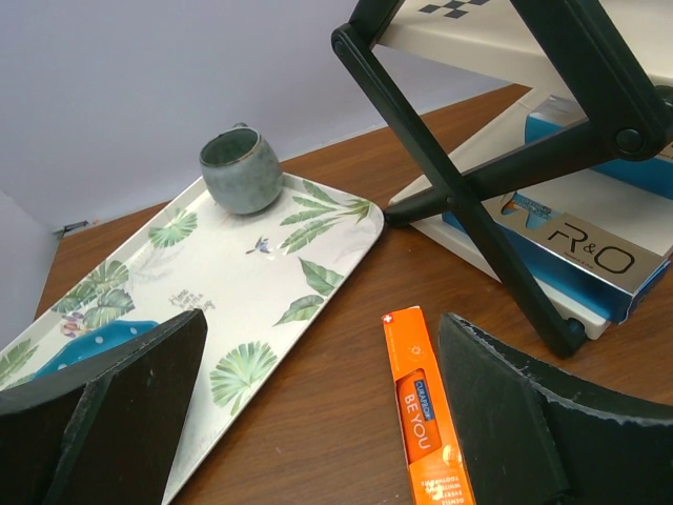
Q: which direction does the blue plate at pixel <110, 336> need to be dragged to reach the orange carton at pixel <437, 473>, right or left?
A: right
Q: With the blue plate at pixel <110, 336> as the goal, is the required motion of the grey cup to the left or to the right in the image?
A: left
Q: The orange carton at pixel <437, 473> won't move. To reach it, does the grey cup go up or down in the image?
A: down
